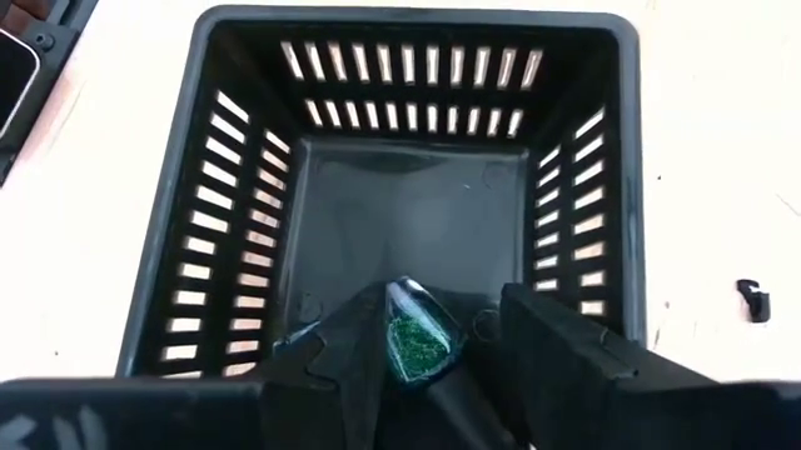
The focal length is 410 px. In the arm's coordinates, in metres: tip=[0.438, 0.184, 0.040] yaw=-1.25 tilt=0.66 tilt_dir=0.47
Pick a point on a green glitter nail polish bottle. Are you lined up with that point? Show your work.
Green glitter nail polish bottle: at (419, 336)
Going straight down, the gripper lands at: (444, 304)
Gap right in the image: about -0.008 m
Gap up in the image: about -0.010 m
Image right, in the arm's axes = (cos(yaw), sin(yaw)) = (cos(-1.25), sin(-1.25)) = (0.315, -0.949)
Image up, in the arm's axes = (-sin(yaw), cos(yaw)) = (0.949, 0.315)
Move = gap right * image right + gap up * image up = -0.008 * (0.315, -0.949) + (-0.010) * (0.949, 0.315) = (-0.012, 0.004) m
Goal = tip + move = (0.438, 0.184) + (-0.012, 0.004) = (0.426, 0.188) m
Distance to move = sqrt((-0.012)^2 + 0.004^2) = 0.013 m
Lined up (within 0.02 m)? 0.013 < 0.02, so yes
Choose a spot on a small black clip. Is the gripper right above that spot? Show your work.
Small black clip: at (751, 300)
Going straight down, the gripper lands at: (444, 304)
Gap right in the image: about 0.099 m
Gap up in the image: about 0.001 m
Image right, in the arm's axes = (cos(yaw), sin(yaw)) = (cos(-1.25), sin(-1.25)) = (0.315, -0.949)
Image up, in the arm's axes = (-sin(yaw), cos(yaw)) = (0.949, 0.315)
Move = gap right * image right + gap up * image up = 0.099 * (0.315, -0.949) + 0.001 * (0.949, 0.315) = (0.032, -0.094) m
Goal = tip + move = (0.438, 0.184) + (0.032, -0.094) = (0.470, 0.090) m
Distance to move = sqrt(0.032^2 + (-0.094)^2) = 0.099 m
Lined up (within 0.02 m)? 0.099 >= 0.02, so no
